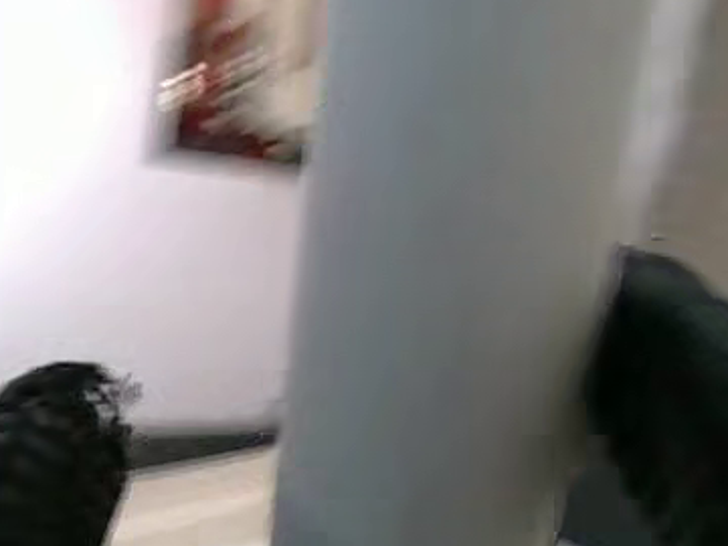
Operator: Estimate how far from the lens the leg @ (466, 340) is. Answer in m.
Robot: That's 0.077 m.
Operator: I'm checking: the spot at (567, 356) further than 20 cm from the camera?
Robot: no
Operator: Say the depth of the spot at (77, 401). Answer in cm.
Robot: Depth: 9.0 cm.
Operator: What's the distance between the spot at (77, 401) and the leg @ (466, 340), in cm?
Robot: Roughly 4.5 cm.
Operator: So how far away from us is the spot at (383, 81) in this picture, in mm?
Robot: The spot at (383, 81) sits about 75 mm away.
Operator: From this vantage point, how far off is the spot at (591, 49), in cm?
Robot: It's 7.6 cm away.
